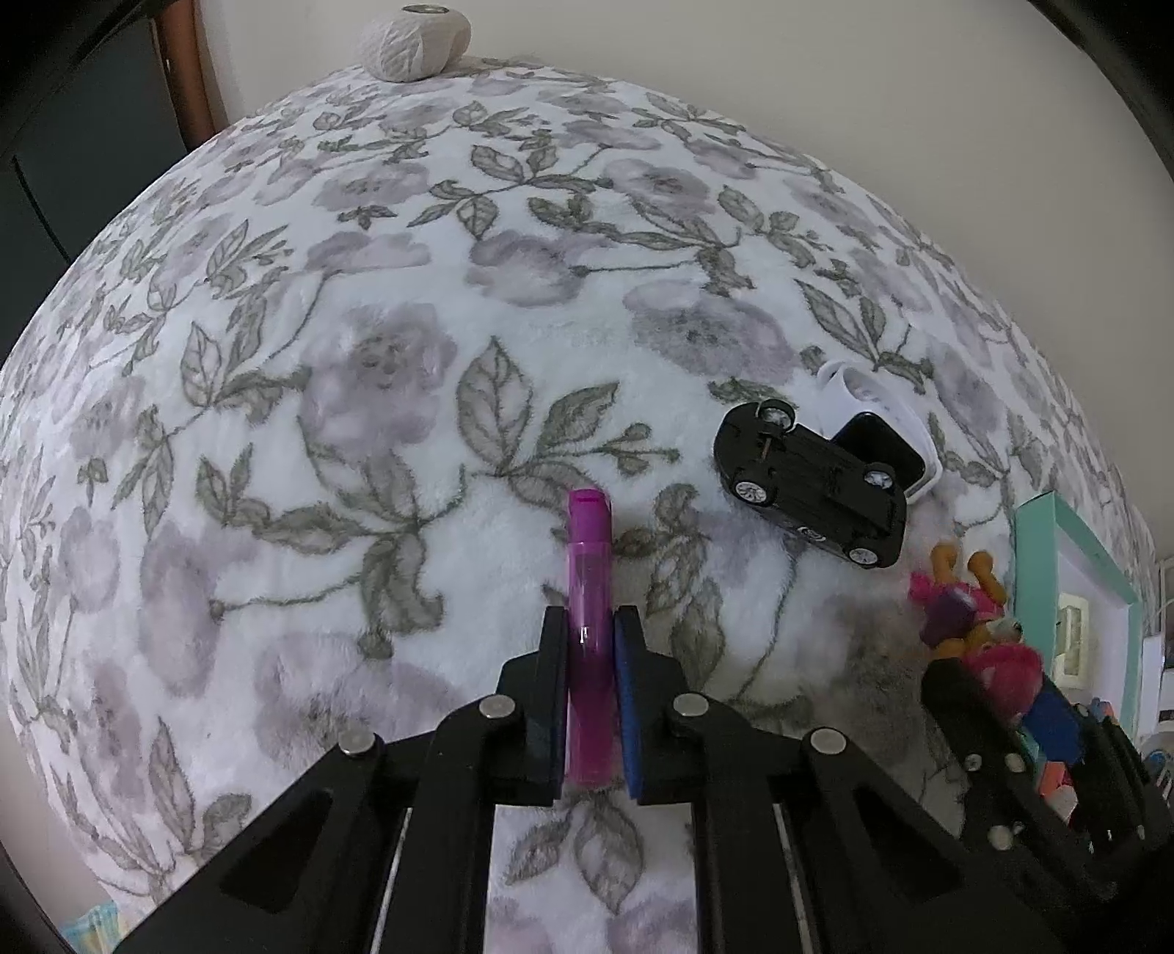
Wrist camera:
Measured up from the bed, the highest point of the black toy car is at 0.026 metres.
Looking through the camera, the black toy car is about 0.129 metres away.
